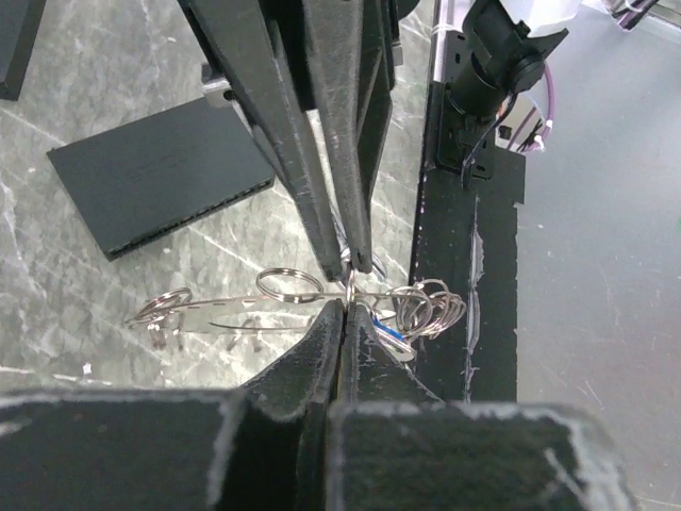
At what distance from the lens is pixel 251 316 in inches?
16.04

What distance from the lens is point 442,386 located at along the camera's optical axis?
42.3 centimetres

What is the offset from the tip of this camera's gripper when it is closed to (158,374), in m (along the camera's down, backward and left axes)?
(0.077, -0.227, 0.149)

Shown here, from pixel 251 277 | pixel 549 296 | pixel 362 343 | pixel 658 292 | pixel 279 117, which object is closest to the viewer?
pixel 362 343

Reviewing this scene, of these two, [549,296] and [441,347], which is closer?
[441,347]

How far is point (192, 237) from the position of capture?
418mm

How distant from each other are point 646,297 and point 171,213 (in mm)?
520

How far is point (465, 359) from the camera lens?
1.430 ft

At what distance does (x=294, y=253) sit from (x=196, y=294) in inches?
3.68

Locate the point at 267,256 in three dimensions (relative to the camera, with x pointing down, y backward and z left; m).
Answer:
(0.001, -0.428, 0.066)

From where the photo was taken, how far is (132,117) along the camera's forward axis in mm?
442

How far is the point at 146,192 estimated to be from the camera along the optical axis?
15.73 inches

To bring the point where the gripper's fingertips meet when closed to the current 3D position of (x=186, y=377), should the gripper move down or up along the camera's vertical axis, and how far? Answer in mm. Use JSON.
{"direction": "down", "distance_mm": 81}

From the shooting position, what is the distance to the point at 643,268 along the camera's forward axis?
1.722 feet

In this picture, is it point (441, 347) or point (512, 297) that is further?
point (512, 297)

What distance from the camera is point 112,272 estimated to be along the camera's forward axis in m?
0.39

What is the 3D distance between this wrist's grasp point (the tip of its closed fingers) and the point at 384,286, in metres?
0.30

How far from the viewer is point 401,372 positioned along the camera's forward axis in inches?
3.50

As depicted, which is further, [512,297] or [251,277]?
[512,297]

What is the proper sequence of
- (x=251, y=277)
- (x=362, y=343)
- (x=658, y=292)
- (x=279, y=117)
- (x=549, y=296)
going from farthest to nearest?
(x=658, y=292) > (x=549, y=296) > (x=251, y=277) > (x=279, y=117) > (x=362, y=343)

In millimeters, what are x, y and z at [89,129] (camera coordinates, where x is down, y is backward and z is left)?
(-114, -429, 227)

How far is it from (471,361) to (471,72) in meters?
0.30

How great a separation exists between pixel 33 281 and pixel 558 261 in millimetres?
502

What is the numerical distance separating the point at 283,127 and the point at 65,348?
328mm

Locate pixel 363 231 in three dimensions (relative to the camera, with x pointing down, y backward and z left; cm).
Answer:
(-0.7, -13.7, -0.7)

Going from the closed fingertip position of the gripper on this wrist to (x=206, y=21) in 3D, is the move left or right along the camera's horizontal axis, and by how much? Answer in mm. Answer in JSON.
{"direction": "left", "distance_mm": 38}

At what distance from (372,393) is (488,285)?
0.42 m
